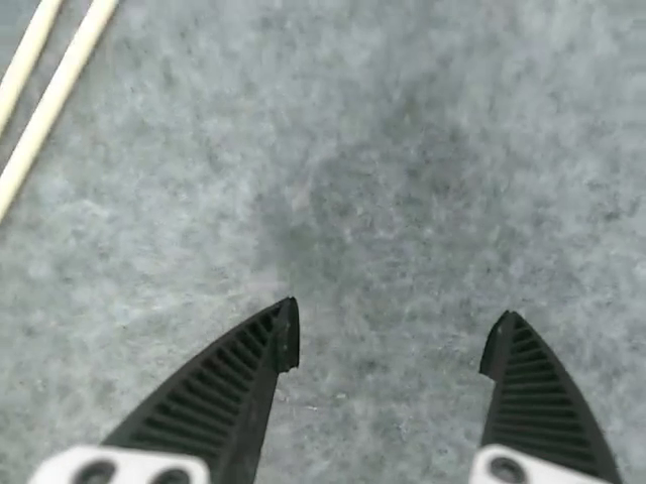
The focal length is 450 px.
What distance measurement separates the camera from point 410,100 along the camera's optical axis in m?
0.14

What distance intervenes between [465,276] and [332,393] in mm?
56

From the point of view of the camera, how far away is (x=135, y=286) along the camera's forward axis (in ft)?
0.49

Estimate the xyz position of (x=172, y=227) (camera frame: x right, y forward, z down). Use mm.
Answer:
(-52, 148, -5)

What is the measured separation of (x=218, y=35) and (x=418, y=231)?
0.291ft

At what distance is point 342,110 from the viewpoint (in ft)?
0.47

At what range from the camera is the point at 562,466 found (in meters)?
0.08

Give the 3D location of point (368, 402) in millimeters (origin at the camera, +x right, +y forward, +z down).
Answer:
(11, 145, 51)

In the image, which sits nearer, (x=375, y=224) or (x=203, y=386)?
(x=203, y=386)

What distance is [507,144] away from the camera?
0.14 metres

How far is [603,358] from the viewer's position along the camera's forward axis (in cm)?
13.9

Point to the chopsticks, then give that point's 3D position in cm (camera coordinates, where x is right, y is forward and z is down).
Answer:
[49,96], at (-9.3, 15.0, -4.8)

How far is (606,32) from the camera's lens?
0.14 metres

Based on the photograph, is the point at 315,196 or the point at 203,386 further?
the point at 315,196

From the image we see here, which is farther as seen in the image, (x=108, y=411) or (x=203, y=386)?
(x=108, y=411)

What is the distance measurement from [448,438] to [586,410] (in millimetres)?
64

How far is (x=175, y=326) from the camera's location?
0.488ft

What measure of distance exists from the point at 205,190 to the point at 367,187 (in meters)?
0.05
